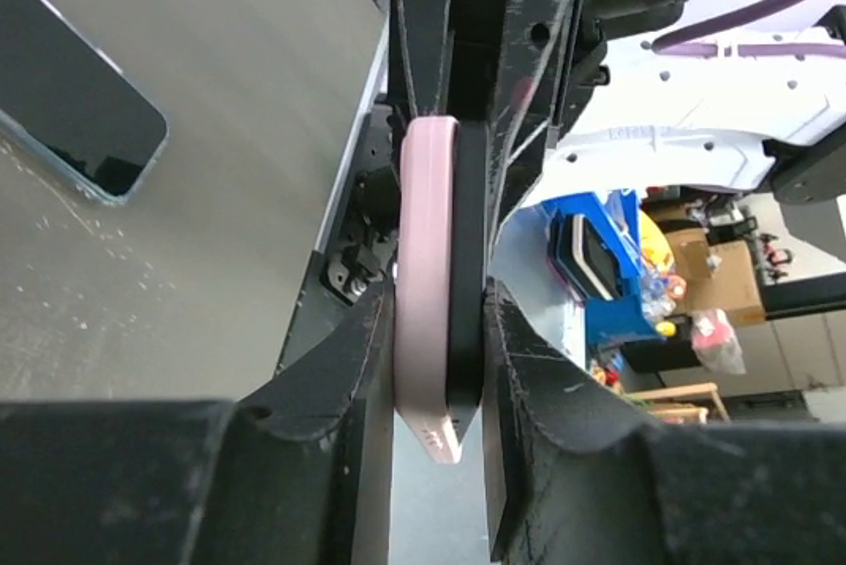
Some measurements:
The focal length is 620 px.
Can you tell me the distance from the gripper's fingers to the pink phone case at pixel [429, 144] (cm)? 3.6 cm
